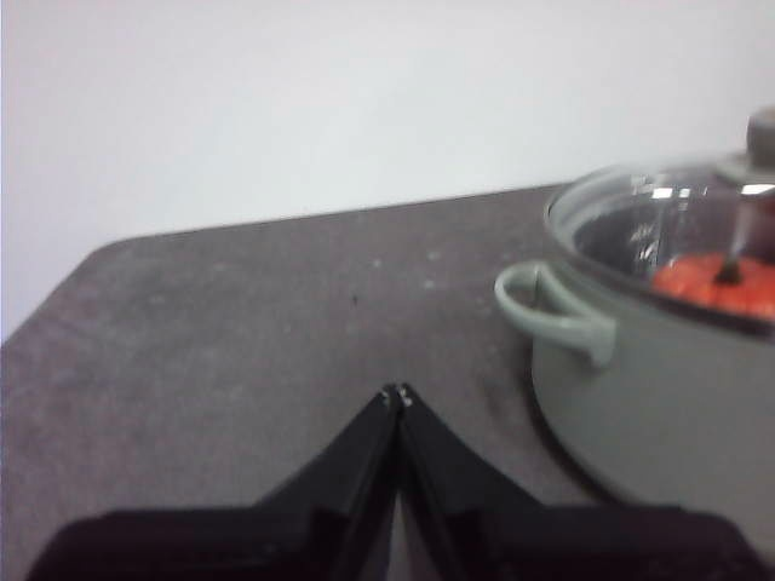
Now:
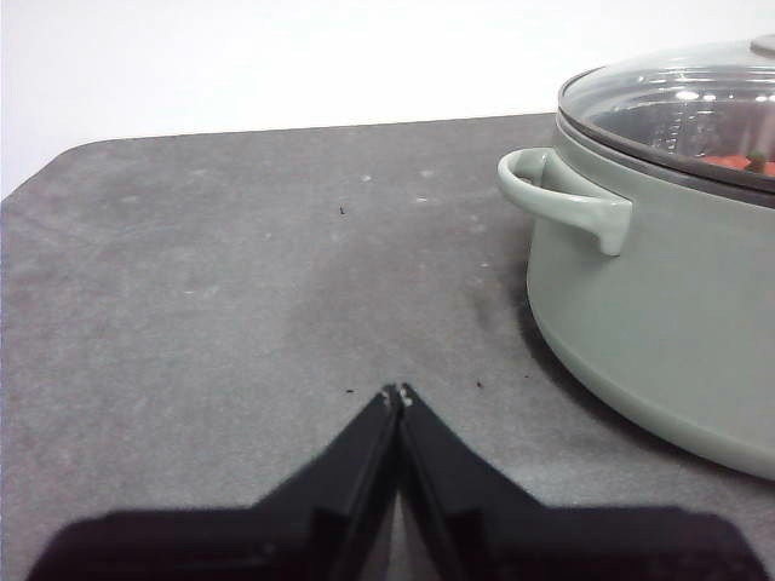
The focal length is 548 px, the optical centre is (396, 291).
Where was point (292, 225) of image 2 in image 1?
[309, 318]
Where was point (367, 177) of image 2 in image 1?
[377, 263]
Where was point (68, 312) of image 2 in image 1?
[106, 421]
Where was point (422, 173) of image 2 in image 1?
[429, 256]
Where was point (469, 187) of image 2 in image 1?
[473, 268]
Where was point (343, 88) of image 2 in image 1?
[350, 176]
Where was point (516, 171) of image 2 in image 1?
[511, 287]
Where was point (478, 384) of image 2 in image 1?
hidden
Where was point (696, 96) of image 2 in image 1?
[673, 191]
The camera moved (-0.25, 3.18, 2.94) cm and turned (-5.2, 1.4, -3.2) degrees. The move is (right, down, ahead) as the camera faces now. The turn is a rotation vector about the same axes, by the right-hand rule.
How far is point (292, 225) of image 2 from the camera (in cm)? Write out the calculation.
Match in image 1: (309, 318)
Lens distortion: small
With the camera's turn undone = (309, 318) rotated by (5.2, -1.4, 3.2) degrees = (295, 263)
Disparity in y = 263 - 225 = 38 px
Pixels from centre = 263 - 291 = -28 px
Depth = (focal length * move down - pixels from centre * move ahead) / disparity = (548 * 3.18 - (-28) * 2.94) / 38 = (1742.64 - (-82.32)) / 38 = 1824.96 / 38 = 48.0 cm
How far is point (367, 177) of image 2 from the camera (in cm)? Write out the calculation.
Match in image 1: (377, 263)
Lens distortion: small
With the camera's turn undone = (377, 263) rotated by (5.2, -1.4, 3.2) degrees = (366, 211)
Disparity in y = 211 - 177 = 34 px
Pixels from centre = 211 - 291 = -80 px
Depth = (focal length * move down - pixels from centre * move ahead) / disparity = (548 * 3.18 - (-80) * 2.94) / 34 = (1742.64 - (-235.2)) / 34 = 1977.84 / 34 = 58.2 cm
